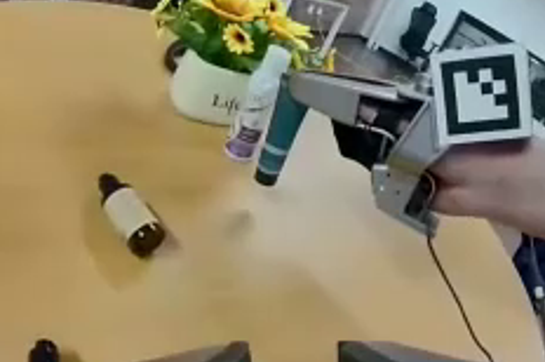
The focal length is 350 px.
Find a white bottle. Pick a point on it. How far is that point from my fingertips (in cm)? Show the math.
Where the fingertips would meet: pixel (308, 324), depth ~ 11.0 cm
White bottle: pixel (247, 128), depth ~ 40.3 cm
Ahead = object depth - fingertip depth = 40.3 - 11.0 = 29.3 cm
Right of the fingertips ~ -4.9 cm
Down from the fingertips ~ -9.2 cm
Distance = sqrt(ahead**2 + right**2 + down**2) = sqrt(29.3**2 + (-4.9)**2 + (-9.2)**2) = 31.1 cm
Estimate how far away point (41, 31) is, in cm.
48.3
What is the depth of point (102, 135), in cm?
36.4
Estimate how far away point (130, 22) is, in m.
0.648
